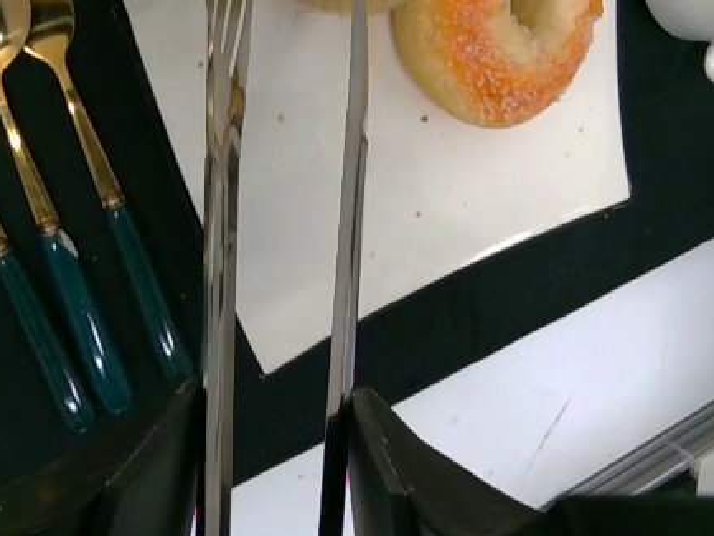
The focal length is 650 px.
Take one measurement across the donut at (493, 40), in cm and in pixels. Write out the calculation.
True size ≈ 8.0 cm
Edges: (393, 23), (594, 23)
Size in the image = 594 − 393 = 201 px
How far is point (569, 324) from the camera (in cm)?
39.0
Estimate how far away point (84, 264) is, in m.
0.241
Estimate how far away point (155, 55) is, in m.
0.214
